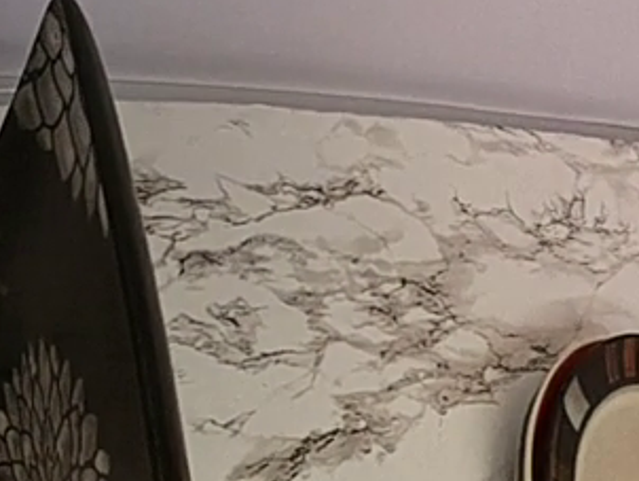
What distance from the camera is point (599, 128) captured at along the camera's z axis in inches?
25.89

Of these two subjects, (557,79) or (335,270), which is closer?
(335,270)

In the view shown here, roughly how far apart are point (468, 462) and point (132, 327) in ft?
1.045

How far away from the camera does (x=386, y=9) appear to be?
46.9 centimetres

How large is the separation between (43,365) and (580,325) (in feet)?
1.350

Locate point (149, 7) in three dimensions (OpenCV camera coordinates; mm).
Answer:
(-102, -143, 412)

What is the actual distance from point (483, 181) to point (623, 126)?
238 millimetres

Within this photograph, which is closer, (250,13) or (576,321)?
(250,13)

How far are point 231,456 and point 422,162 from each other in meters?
0.264

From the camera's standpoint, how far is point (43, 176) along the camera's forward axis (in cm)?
22.0

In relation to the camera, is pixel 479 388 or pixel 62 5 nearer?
pixel 62 5

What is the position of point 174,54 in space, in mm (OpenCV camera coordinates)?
(-94, -123, 453)

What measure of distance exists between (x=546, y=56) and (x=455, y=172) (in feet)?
0.442

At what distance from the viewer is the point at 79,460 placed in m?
0.211

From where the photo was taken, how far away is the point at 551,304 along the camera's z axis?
51.2 centimetres

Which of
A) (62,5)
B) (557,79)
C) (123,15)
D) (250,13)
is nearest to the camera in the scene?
(62,5)

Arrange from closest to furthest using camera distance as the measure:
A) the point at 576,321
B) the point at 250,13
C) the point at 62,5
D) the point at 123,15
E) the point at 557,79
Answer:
the point at 62,5 → the point at 123,15 → the point at 250,13 → the point at 576,321 → the point at 557,79

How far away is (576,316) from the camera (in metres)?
0.517

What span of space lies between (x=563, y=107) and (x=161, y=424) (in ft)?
1.919

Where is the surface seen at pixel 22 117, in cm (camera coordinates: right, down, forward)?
(-10.4, -4.4, 23.4)

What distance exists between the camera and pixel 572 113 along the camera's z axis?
0.652 meters

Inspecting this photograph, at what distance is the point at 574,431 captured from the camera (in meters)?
0.413

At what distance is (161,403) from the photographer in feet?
0.475
